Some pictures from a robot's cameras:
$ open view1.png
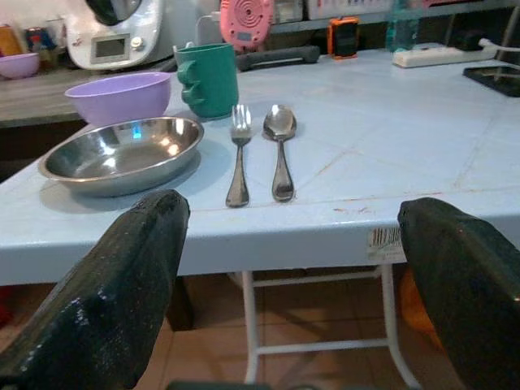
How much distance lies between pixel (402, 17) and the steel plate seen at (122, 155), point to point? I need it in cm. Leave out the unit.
72.2
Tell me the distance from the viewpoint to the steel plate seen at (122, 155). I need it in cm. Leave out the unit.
37.5
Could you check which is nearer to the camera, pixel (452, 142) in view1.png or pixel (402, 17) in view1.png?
pixel (452, 142) in view1.png
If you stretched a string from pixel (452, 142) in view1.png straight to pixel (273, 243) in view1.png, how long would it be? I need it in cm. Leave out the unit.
22.5
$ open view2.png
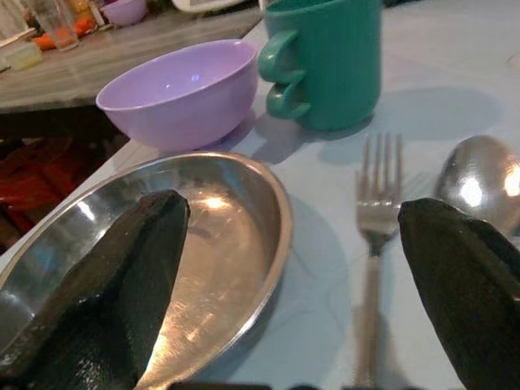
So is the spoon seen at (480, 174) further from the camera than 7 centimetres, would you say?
Yes
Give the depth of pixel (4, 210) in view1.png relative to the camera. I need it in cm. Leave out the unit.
30.5
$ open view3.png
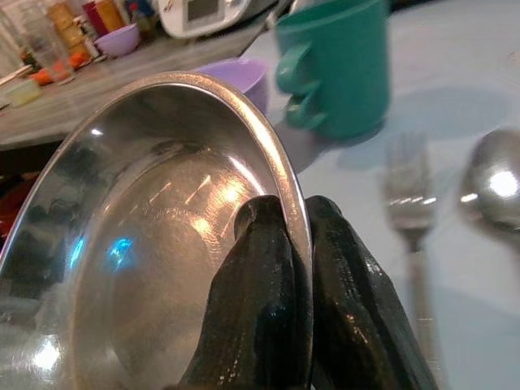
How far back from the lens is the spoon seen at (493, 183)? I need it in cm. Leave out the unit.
16.4
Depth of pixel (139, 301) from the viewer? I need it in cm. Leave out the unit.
14.7
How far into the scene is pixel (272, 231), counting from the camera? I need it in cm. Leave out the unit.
7.2
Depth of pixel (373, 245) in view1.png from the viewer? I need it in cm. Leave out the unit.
24.4
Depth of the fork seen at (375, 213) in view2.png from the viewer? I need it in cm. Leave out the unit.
17.1
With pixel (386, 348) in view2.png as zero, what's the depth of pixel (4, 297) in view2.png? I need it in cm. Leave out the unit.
3.6
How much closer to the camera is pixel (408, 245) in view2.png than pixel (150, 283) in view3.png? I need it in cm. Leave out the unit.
4.8
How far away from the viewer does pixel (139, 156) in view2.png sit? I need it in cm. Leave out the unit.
31.2
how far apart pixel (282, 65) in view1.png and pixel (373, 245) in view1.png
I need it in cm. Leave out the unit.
64.2
